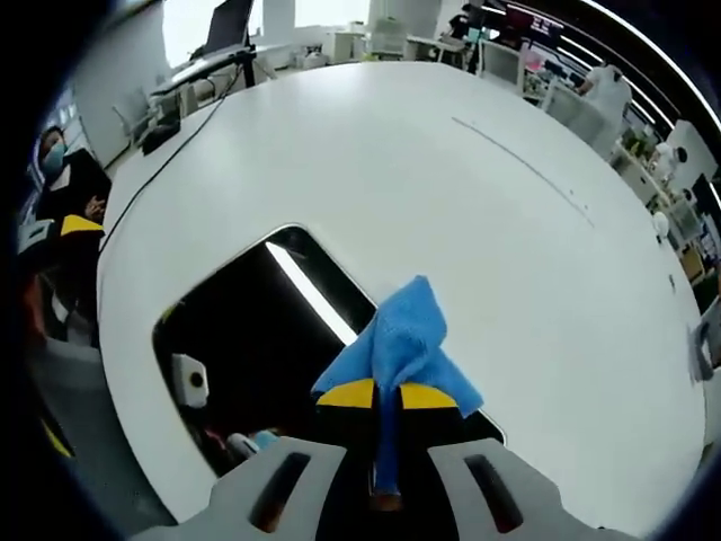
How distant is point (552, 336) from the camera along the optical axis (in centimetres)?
15.3

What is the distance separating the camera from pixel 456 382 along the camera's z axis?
4.43 inches

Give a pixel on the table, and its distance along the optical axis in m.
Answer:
[541,259], 0.191 m

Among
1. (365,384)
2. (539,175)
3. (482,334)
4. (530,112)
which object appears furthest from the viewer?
(530,112)

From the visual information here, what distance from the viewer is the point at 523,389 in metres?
0.132

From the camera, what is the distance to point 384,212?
0.198 m

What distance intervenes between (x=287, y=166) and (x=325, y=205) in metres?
0.078

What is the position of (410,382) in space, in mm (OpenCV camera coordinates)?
(17, 51, 103)

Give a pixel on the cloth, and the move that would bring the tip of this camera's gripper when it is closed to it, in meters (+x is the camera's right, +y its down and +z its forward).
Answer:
[400, 345], offset (0.001, -0.022, -0.019)

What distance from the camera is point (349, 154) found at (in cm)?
23.8

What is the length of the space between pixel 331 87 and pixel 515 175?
1.269ft

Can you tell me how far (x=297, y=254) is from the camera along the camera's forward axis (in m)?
0.166

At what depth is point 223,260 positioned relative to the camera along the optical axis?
0.535ft

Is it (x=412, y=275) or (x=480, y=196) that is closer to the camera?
(x=412, y=275)

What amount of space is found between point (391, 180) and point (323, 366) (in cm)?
17.7

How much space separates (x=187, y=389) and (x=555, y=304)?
300 mm

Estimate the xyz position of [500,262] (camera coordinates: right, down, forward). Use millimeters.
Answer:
(108, -10, 184)

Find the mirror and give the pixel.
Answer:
(259,327)

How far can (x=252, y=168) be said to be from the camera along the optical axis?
0.220 meters

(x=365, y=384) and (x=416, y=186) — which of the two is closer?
(x=365, y=384)
